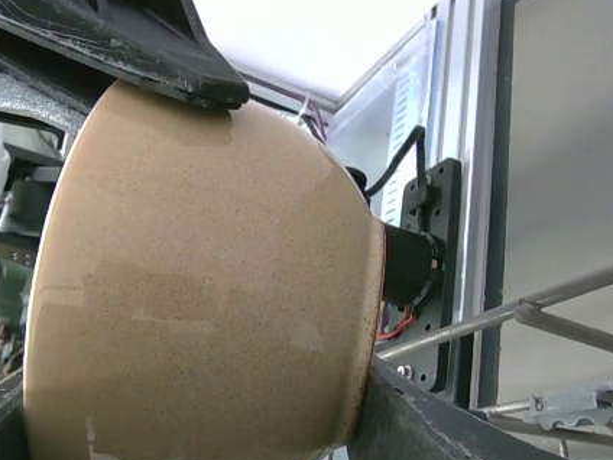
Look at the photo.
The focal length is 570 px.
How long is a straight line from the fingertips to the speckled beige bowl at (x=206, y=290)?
~5.4 centimetres
